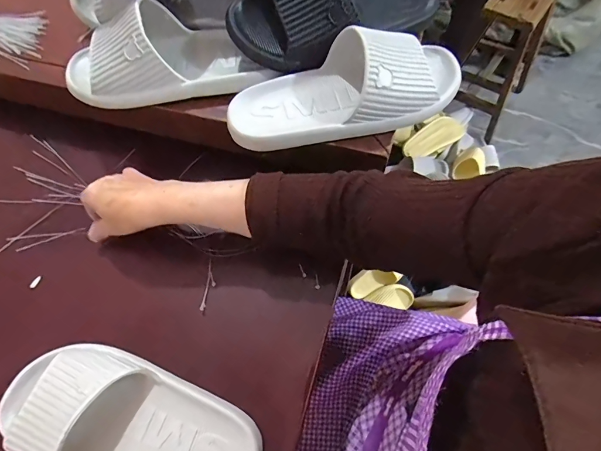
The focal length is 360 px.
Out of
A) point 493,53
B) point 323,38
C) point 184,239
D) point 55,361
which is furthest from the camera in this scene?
point 493,53

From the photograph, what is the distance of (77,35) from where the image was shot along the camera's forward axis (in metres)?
0.52

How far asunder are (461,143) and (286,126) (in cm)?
105.0

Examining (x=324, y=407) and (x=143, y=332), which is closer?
(x=143, y=332)

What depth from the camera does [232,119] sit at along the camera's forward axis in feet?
1.32

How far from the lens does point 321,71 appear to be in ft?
1.40

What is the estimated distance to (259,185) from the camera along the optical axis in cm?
37.8

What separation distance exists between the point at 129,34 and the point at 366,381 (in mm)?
543

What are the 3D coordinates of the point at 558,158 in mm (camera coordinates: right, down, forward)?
(1044, -271, 1454)

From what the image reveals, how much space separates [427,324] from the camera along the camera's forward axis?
1.684 feet

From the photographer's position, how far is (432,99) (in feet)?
1.30

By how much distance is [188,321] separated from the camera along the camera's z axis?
0.42 m

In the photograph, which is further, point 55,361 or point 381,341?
point 381,341

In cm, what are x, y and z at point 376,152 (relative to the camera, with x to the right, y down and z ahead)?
(8.6, -8.2, 40.4)

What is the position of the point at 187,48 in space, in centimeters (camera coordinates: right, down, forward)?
(-14.5, -22.6, 45.9)

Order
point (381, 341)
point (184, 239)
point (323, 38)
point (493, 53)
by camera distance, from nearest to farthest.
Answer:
point (323, 38), point (184, 239), point (381, 341), point (493, 53)

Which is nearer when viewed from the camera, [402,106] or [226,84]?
[402,106]

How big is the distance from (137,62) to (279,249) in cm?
26.8

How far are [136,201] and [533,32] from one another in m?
1.44

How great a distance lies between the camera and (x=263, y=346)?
409 millimetres

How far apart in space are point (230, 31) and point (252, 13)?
0.127ft

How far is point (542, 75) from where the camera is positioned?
1636 millimetres

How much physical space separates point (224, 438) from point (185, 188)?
24.9cm
